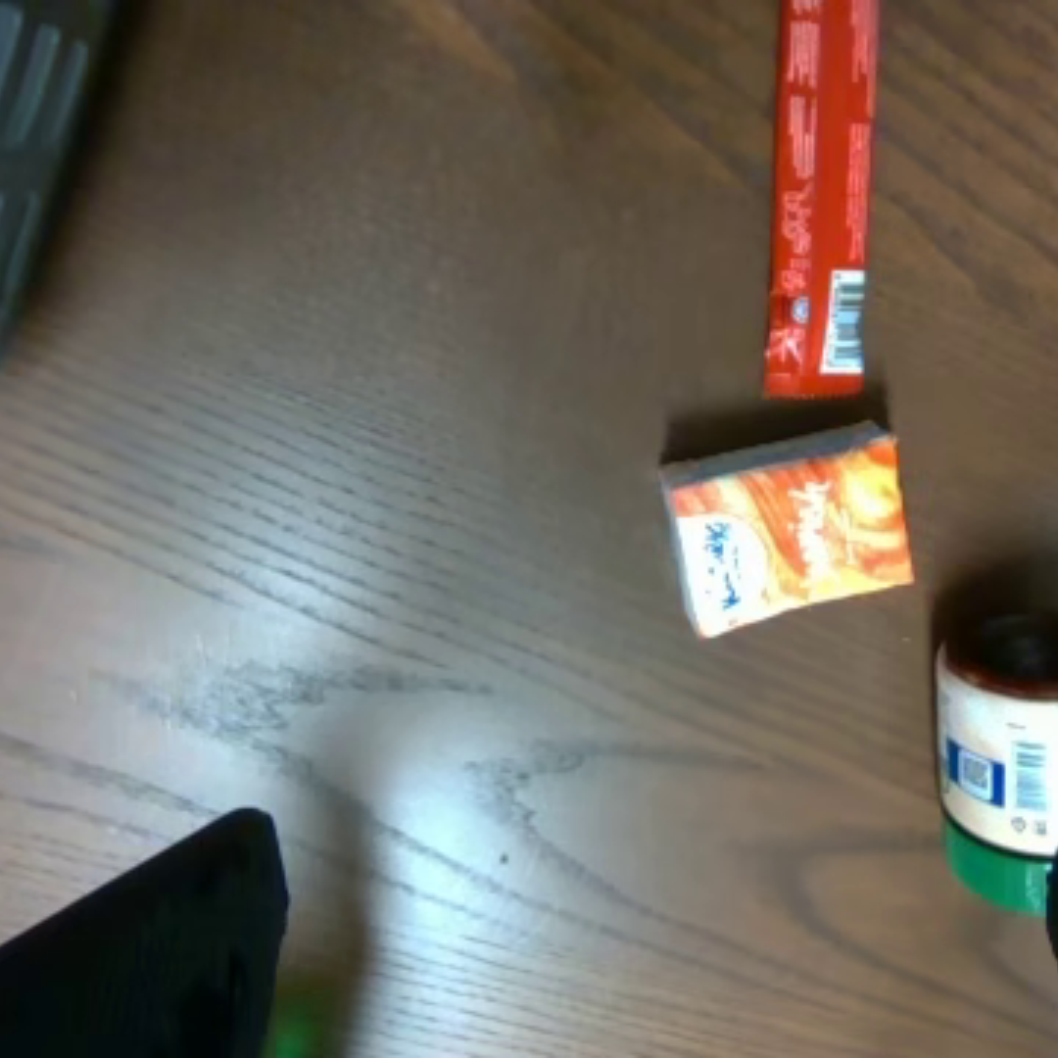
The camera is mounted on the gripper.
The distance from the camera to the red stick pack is 280 mm.
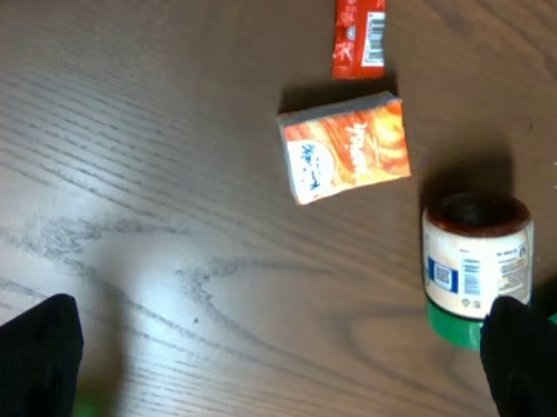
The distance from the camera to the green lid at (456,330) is 321 mm.
